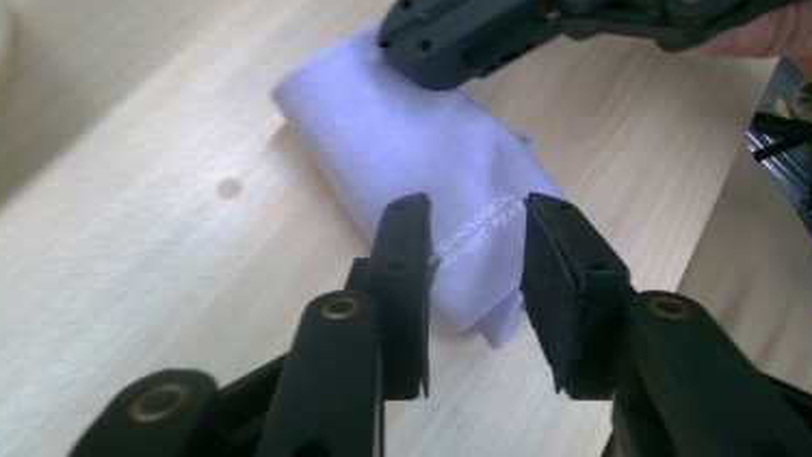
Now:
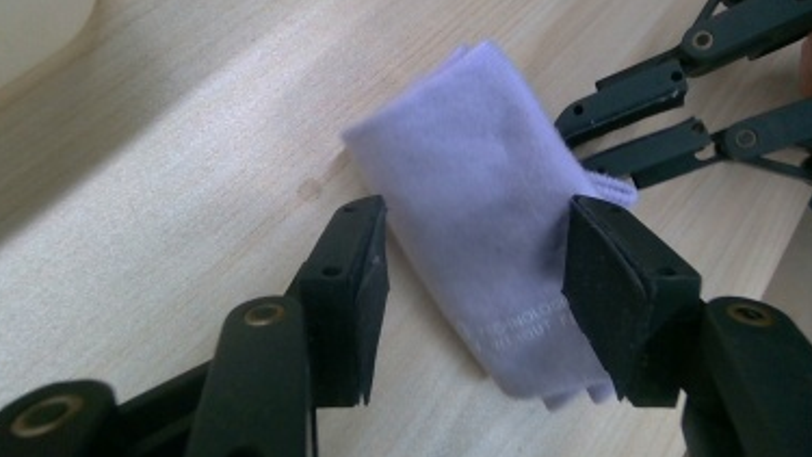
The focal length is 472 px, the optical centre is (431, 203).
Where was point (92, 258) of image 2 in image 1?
[27, 267]
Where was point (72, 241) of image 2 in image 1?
[7, 253]
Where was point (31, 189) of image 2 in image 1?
out of view
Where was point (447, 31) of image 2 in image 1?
[352, 31]
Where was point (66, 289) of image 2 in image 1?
[4, 296]
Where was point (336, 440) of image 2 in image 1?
hidden
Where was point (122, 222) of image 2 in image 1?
[53, 232]
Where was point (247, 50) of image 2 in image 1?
[160, 69]
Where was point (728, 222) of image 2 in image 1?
[656, 181]
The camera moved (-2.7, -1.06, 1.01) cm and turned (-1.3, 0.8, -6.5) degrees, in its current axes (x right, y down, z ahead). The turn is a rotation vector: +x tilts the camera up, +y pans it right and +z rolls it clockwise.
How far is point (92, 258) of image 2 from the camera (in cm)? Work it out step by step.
In image 1: (27, 267)
Lens distortion: small
Corrected for the turn = (27, 267) rotated by (1.3, -0.8, 6.5) degrees = (12, 210)
Parallax in x = 12 - 92 = -80 px
Pixels from centre = 12 - 431 = -419 px
Depth = (focal length · move right - pixels from centre · move ahead) / parallax = (472 · (-2.7) - (-419) · 1.01) / (-80) = (-1274.4 - (-423.19)) / (-80) = -851.21 / (-80) = 10.6 cm
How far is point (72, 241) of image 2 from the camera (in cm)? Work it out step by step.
In image 1: (7, 253)
Lens distortion: small
Corrected for the turn = (7, 253) rotated by (1.3, -0.8, 6.5) degrees = (-7, 194)
Parallax in x = -7 - 72 = -79 px
Pixels from centre = -7 - 431 = -438 px
Depth = (focal length · move right - pixels from centre · move ahead) / parallax = (472 · (-2.7) - (-438) · 1.01) / (-79) = (-1274.4 - (-442.38)) / (-79) = -832.02 / (-79) = 10.5 cm
